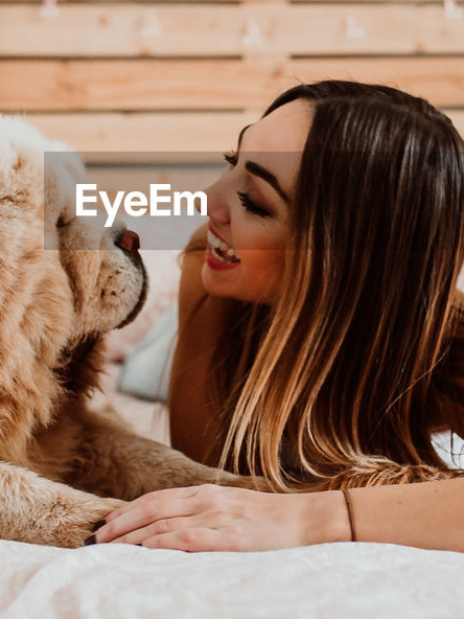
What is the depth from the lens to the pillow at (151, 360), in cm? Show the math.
Edge pixels: (173, 306), (158, 402)
Real size parallel to the image plane: about 22.3 cm
Size in pixels = sqrt((173 - 158)^2 + (402 - 306)^2) = 97 px
Focal length: about 850 px
Depth = focal length * real size / size in pixels = 850 * 22.3 / 97 = 195.4 cm
